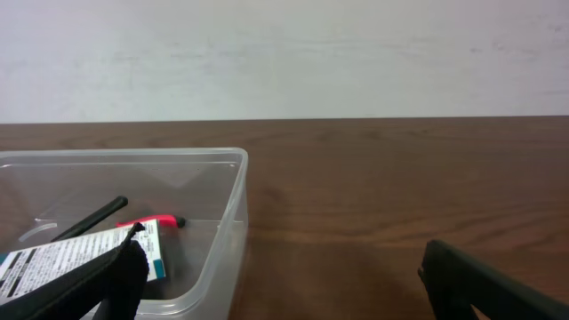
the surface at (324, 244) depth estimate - 31.7 cm
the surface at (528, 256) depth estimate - 28.7 cm
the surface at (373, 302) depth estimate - 25.4 cm
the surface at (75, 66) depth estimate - 61.9 cm
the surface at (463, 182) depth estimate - 39.7 cm
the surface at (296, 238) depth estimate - 32.6 cm
